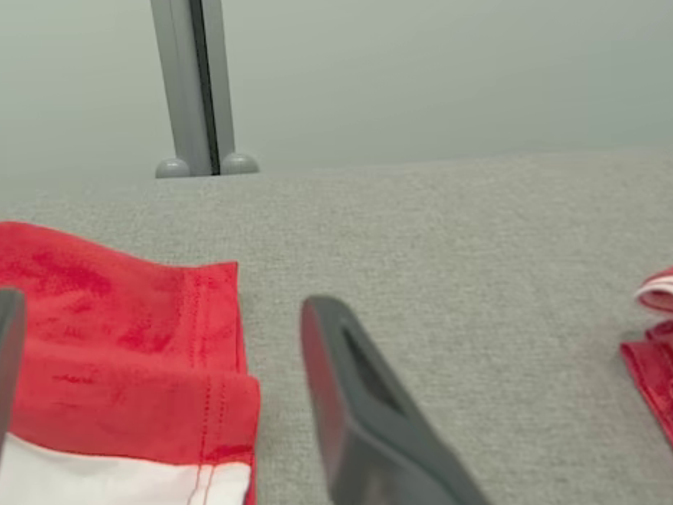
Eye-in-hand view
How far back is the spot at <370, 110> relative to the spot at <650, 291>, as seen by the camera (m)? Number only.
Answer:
0.458
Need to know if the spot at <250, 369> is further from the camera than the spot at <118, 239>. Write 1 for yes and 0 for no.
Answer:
0
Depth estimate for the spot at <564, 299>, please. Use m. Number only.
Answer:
0.321
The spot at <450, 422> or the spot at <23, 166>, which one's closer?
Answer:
spot at <450, 422>
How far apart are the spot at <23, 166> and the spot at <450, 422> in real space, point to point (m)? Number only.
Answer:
0.619
